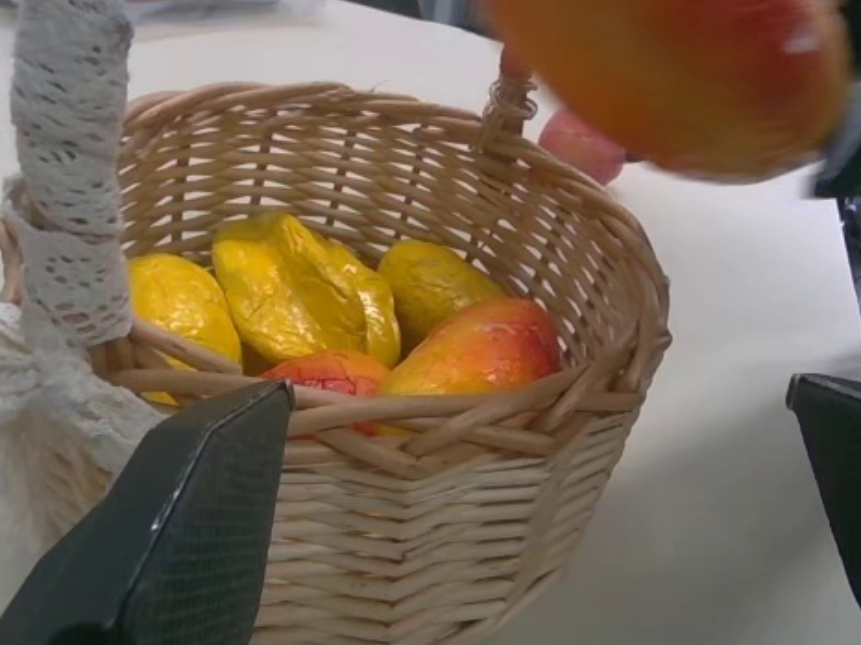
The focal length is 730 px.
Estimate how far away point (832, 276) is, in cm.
47.4
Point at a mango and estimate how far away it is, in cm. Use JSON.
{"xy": [494, 346], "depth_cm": 22.2}
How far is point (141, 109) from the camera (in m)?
0.24
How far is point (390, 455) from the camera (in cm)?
14.9
